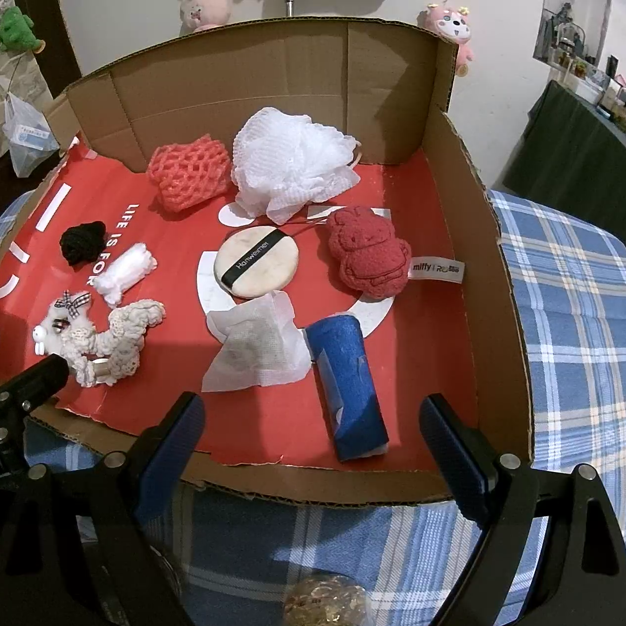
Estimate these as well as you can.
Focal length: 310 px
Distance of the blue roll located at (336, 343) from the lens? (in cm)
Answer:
15.7 centimetres
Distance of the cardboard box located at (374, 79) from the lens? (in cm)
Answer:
18.3 centimetres
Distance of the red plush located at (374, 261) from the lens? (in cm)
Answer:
16.9 centimetres
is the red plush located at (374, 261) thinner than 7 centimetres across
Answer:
Yes
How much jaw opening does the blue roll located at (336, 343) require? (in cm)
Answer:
2.5 centimetres
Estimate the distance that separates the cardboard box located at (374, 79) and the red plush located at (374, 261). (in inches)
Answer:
6.1 inches
